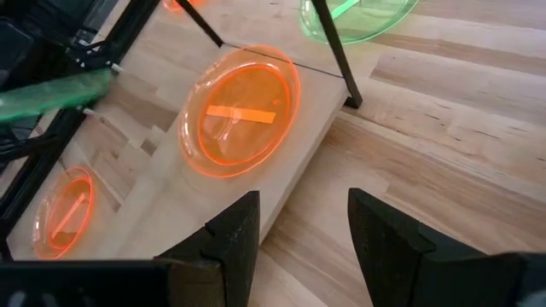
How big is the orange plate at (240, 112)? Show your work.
Physical size ≈ 16.2 cm
Edge pixels: (188, 162), (290, 61)
Apparent size = √((290 − 188)² + (162 − 61)²) = 144 px
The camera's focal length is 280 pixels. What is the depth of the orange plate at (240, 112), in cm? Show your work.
Distance from the camera = focal length × physical size / apparent size = 280 × 16.2 / 144 = 31.5 cm
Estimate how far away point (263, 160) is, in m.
0.28
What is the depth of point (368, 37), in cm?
32.9
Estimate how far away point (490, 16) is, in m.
0.27
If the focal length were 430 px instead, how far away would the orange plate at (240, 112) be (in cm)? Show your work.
Distance from the camera = focal length × physical size / apparent size = 430 × 16.2 / 144 = 48.4 cm
